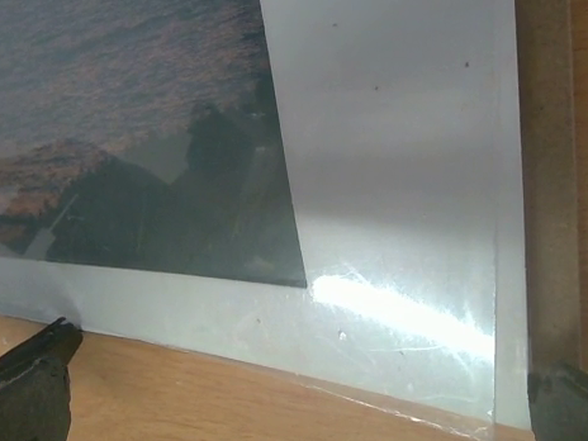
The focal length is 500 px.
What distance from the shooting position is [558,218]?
0.10 metres

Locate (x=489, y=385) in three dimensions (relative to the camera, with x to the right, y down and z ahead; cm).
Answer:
(4.6, 3.9, 11.5)

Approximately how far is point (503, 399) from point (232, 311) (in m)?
0.08

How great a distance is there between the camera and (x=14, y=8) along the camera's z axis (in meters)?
0.15

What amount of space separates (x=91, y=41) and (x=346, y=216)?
0.09 metres

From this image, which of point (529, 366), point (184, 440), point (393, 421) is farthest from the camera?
point (184, 440)

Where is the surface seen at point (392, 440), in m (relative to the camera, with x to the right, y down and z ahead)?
(0.027, 0.061, 0.138)

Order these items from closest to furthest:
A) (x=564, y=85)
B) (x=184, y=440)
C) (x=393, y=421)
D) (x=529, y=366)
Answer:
(x=564, y=85)
(x=529, y=366)
(x=393, y=421)
(x=184, y=440)

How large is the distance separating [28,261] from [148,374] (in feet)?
0.23

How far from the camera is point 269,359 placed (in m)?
0.15

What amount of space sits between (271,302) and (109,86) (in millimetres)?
79

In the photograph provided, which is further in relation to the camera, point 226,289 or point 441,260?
point 226,289

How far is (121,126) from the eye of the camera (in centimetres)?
14.8

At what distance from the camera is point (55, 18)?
14.6 centimetres

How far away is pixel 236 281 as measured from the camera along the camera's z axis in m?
0.15

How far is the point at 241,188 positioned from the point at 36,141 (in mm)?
77

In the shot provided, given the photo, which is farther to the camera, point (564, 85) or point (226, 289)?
point (226, 289)

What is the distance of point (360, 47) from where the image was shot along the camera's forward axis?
104 mm

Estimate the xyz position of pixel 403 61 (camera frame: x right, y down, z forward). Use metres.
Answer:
(0.023, -0.033, 0.101)

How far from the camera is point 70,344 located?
19.6 centimetres

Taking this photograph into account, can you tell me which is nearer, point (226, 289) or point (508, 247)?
point (508, 247)

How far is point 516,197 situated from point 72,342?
17.4 cm

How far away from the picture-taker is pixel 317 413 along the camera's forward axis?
149 millimetres
